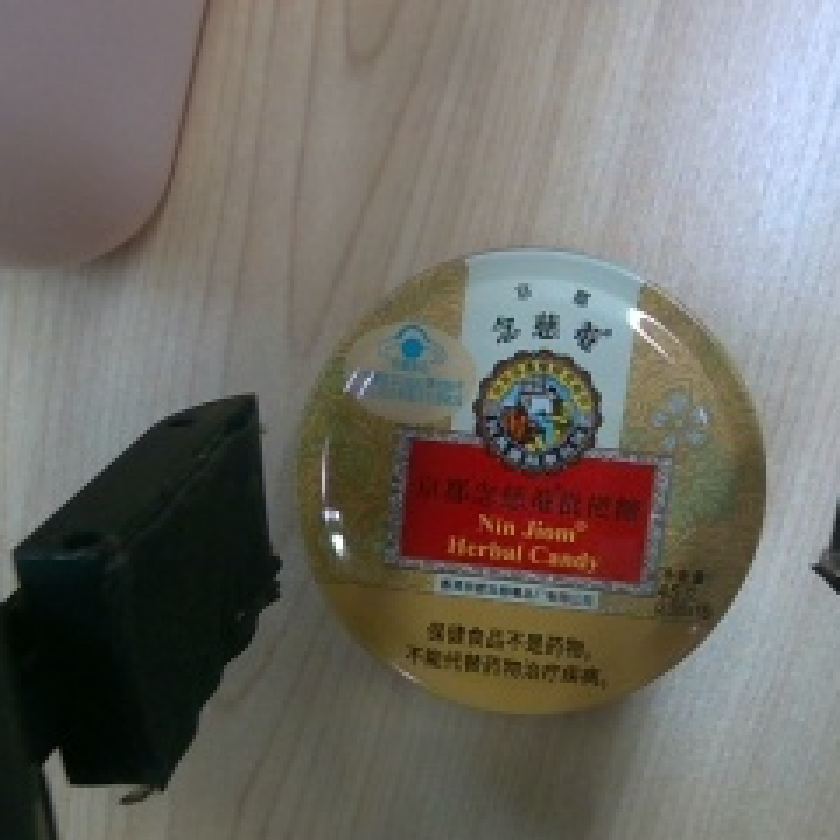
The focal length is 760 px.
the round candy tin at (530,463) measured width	2.7 inches
